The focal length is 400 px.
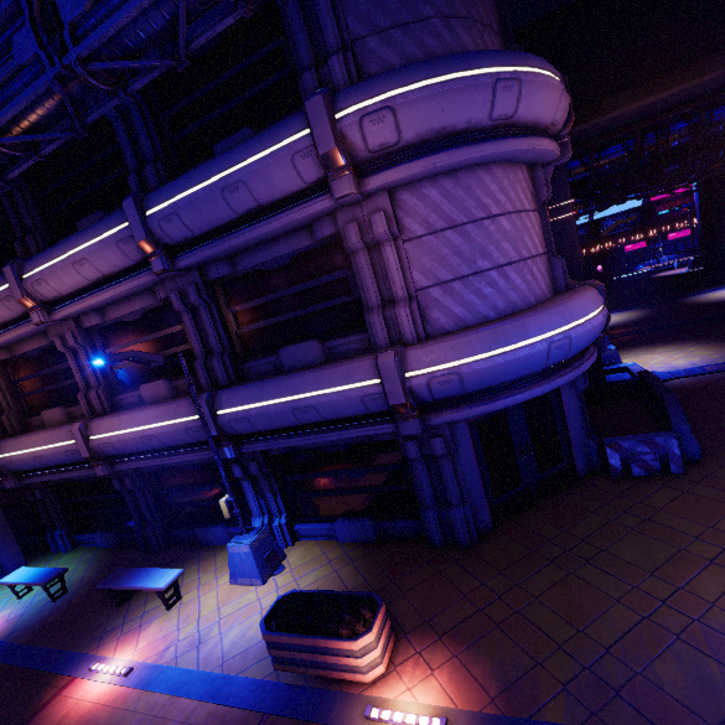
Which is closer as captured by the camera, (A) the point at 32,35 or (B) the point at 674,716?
(B) the point at 674,716

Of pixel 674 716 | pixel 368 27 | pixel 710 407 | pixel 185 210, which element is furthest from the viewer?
pixel 710 407

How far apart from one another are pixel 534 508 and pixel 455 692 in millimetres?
4759

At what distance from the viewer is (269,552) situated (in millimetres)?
9852

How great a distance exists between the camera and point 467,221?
7.91 metres

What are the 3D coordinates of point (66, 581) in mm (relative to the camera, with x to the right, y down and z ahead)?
(-9329, 6915, 12485)

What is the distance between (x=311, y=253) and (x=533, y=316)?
492cm

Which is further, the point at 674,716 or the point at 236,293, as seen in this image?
the point at 236,293

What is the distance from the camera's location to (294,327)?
31.7 ft

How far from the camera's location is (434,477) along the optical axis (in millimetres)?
8887

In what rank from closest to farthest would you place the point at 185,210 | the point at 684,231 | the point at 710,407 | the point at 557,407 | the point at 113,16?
1. the point at 113,16
2. the point at 185,210
3. the point at 557,407
4. the point at 710,407
5. the point at 684,231

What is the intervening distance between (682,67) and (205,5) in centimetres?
1344

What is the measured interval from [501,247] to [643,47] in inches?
381

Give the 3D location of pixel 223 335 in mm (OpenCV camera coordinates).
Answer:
(-3499, -682, 10067)

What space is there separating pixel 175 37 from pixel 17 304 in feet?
30.5

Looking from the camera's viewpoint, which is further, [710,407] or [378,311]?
[710,407]

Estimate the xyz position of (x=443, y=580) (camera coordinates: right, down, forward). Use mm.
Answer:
(1627, 4407, 7896)

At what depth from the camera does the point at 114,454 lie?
11597mm

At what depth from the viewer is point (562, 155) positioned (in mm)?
9201

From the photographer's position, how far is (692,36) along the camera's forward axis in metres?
11.4

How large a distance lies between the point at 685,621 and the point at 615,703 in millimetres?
1788

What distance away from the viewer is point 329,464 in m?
10.2

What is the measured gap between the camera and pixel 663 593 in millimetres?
6243
